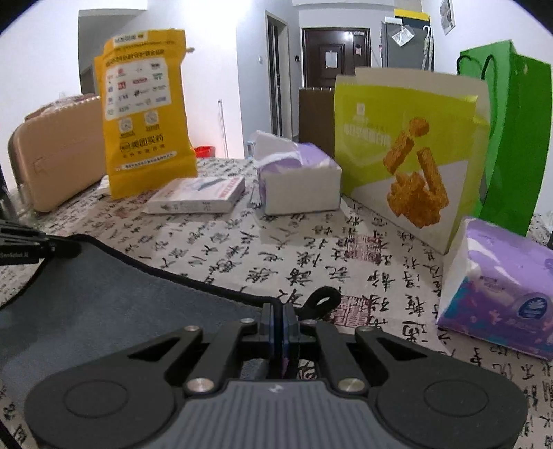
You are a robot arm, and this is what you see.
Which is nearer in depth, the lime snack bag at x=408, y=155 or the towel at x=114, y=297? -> the towel
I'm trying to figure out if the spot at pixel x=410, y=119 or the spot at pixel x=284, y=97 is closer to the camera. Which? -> the spot at pixel x=410, y=119
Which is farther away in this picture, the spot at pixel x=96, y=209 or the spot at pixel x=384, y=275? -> the spot at pixel x=96, y=209
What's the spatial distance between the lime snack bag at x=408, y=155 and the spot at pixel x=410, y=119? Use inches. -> 1.6 in
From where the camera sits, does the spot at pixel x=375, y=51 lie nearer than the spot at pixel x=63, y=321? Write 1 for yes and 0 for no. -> 0
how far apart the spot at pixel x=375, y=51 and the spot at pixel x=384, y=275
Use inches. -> 183.6 in
